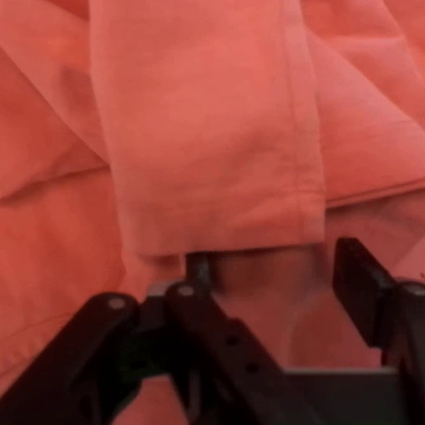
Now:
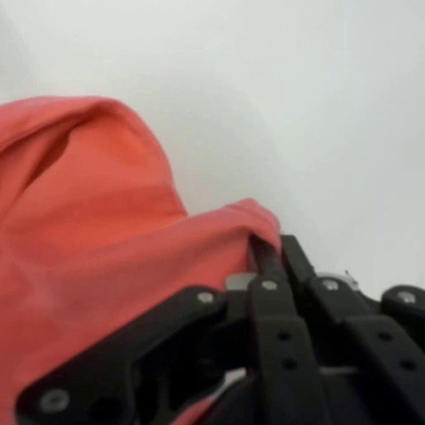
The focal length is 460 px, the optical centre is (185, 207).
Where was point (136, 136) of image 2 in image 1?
out of view
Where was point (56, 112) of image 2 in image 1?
out of view
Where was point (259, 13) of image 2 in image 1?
out of view
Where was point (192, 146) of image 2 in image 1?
out of view
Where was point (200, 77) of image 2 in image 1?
out of view
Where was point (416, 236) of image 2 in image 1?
out of view
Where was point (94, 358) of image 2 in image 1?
on the gripper
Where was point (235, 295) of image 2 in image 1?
on the gripper
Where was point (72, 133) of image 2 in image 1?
out of view
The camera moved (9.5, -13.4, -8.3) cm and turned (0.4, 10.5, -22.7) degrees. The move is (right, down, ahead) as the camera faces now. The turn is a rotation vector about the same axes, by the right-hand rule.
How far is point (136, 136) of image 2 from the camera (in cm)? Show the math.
Same point in image 1: out of view, so can't triangulate
Estimated depth ≈ 21.6 cm
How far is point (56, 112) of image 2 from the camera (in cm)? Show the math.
Same point in image 1: out of view, so can't triangulate
Estimated depth ≈ 20.8 cm
